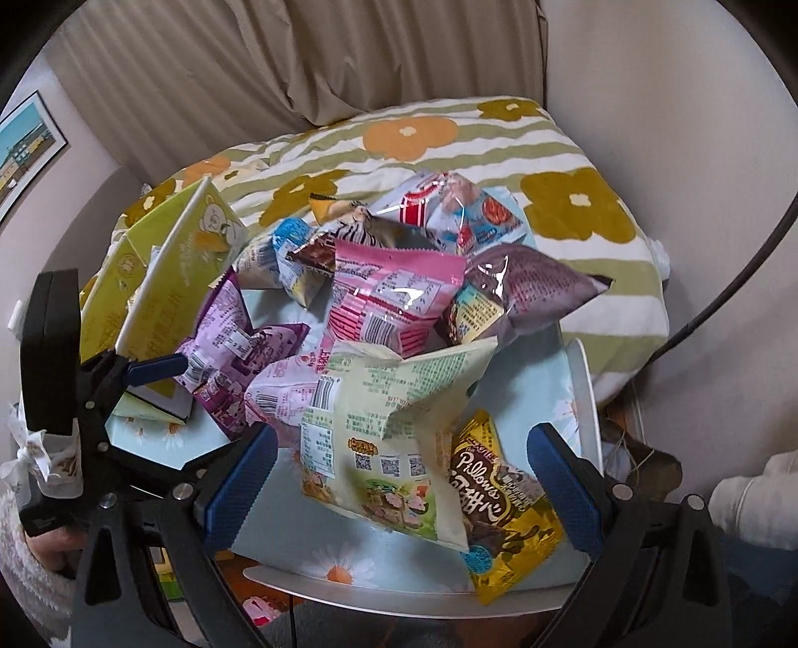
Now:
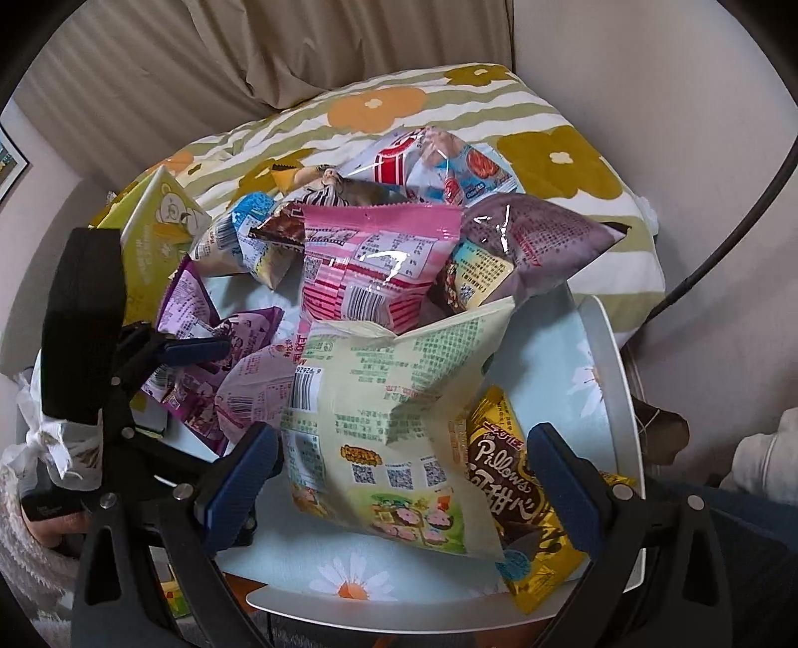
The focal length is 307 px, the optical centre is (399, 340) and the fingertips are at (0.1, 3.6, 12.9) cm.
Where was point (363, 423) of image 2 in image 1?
[368, 422]
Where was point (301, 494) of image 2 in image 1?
[310, 478]
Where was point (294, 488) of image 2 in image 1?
[305, 473]
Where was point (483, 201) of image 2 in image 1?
[488, 250]
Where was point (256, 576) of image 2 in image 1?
[255, 556]
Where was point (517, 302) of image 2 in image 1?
[503, 341]
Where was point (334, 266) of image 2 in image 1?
[358, 296]
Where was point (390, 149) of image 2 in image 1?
[415, 193]
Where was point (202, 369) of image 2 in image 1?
[235, 370]
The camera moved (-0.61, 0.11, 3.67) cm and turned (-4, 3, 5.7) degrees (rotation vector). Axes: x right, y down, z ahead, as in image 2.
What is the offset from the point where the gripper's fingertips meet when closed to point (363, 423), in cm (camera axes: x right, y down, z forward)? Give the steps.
Match in image 1: (368, 422)
Lens distortion: too large to triangulate
Depth ~ 10.8 cm
Right of the camera = (x - centre x) * depth / focal length = (363 - 399) * 10.8 / 307 = -1.3 cm
Down from the camera = (y - centre y) * depth / focal length = (423 - 340) * 10.8 / 307 = 2.9 cm
From the fingertips = (right, down, depth) - fingertips = (-1.3, 2.9, 10.8) - (0.1, 3.6, 12.9) = (-1.4, -0.7, -2.1) cm
Between the fingers? maybe
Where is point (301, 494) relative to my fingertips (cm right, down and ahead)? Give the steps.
Match in image 1: (310, 478)
Lens distortion: noticeable, but triangulation still works here
Corrected for the turn = (310, 478) rotated by (4, -3, -5.7) degrees = (308, 464)
Shift in y = 464 - 494 = -30 px
Pixels from centre = 464 - 340 = 124 px
Depth = (focal length * move down - pixels from centre * move ahead) / shift = (307 * 0.11 - 124 * 3.67) / (-30) = (33.77 - 455.08) / (-30) = -421.31 / (-30) = 14.0 cm
Right of the camera ~ -5.1 cm
Down from the camera ~ 8.1 cm
From the fingertips = (right, down, depth) - fingertips = (-5.1, 8.1, 14.0) - (0.1, 3.6, 12.9) = (-5.2, 4.5, 1.1) cm
Between the fingers? no
